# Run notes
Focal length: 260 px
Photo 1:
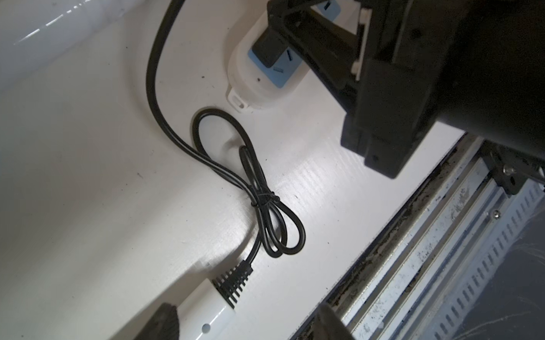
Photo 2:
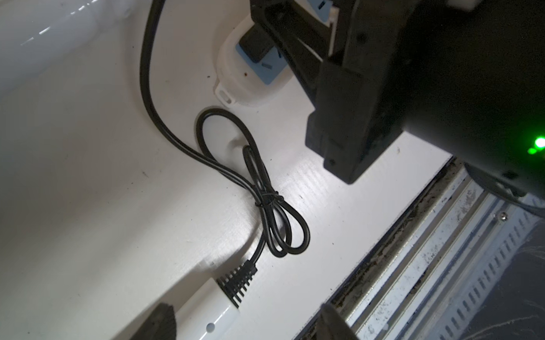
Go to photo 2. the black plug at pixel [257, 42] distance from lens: 17.5 cm.
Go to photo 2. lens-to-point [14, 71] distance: 12.5 cm.
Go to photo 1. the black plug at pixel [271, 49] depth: 18.4 cm.
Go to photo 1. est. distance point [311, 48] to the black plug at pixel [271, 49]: 4.4 cm.
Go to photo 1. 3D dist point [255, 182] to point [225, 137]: 4.1 cm.
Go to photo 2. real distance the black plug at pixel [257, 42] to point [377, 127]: 11.2 cm.
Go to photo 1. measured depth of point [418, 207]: 28.6 cm.
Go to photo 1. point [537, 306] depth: 35.8 cm.
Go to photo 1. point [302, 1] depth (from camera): 13.9 cm.
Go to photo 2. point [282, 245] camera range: 20.9 cm.
